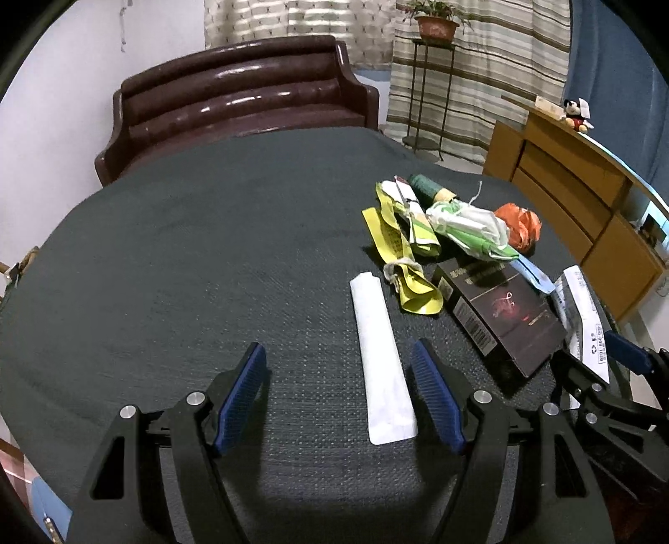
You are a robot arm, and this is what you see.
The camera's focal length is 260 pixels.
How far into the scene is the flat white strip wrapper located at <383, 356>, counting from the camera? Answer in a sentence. The flat white strip wrapper located at <383, 356> has a depth from the camera of 0.11 m.
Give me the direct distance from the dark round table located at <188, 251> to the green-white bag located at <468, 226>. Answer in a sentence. Between the dark round table located at <188, 251> and the green-white bag located at <468, 226>, the distance is 0.19 m.
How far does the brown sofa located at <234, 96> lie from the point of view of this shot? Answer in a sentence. The distance from the camera to the brown sofa located at <234, 96> is 1.33 m.
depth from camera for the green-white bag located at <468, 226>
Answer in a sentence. The distance from the camera to the green-white bag located at <468, 226> is 0.12 m.
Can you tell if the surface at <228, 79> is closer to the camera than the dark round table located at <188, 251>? nope
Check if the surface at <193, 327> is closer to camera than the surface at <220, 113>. yep
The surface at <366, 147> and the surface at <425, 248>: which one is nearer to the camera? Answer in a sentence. Of the surface at <366, 147> and the surface at <425, 248>, the camera is closer to the surface at <425, 248>.
